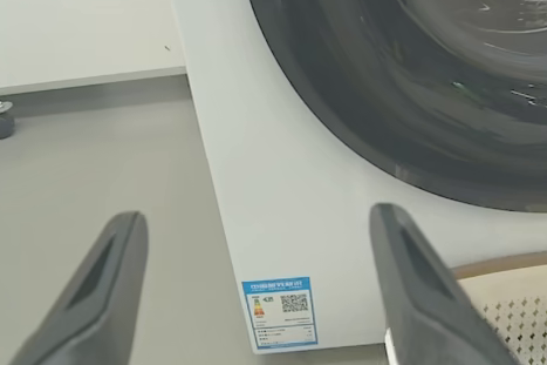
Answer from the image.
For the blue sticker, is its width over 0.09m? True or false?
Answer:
False
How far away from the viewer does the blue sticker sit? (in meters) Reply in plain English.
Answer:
The blue sticker sits 0.556m from the camera.
